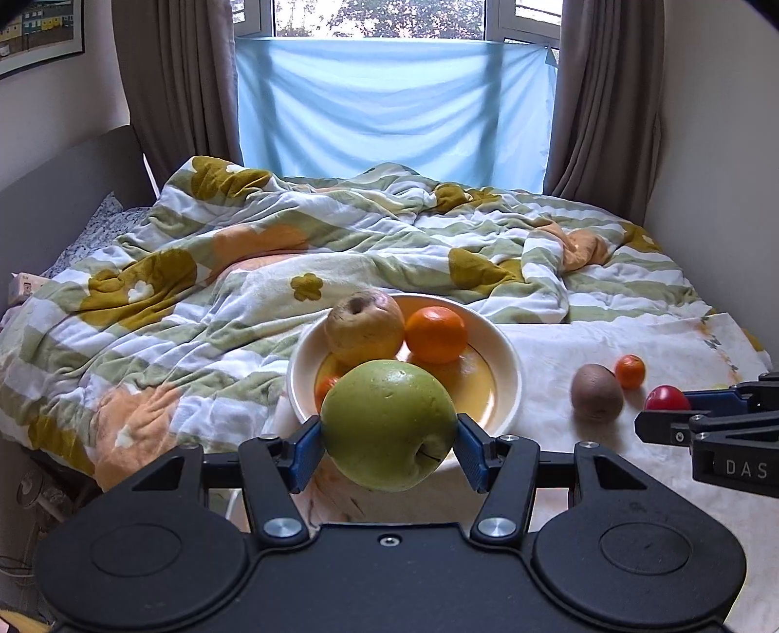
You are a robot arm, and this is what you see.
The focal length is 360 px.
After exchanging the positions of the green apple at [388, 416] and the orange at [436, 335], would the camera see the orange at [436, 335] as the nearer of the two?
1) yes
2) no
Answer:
1
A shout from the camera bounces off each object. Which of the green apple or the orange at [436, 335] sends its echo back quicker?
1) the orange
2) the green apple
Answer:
2
